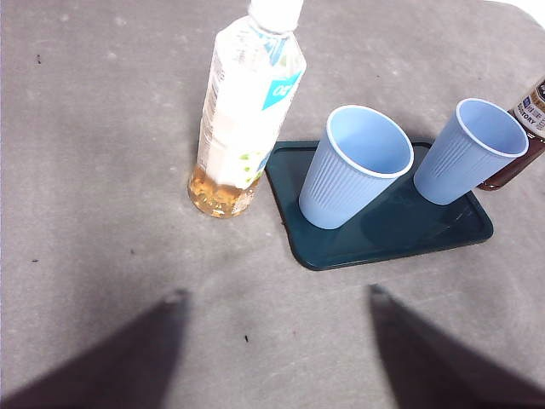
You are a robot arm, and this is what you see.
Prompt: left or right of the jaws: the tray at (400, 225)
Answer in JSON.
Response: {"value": "right"}

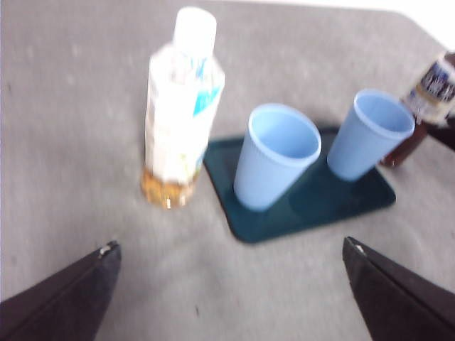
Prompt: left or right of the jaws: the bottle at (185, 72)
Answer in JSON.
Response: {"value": "left"}

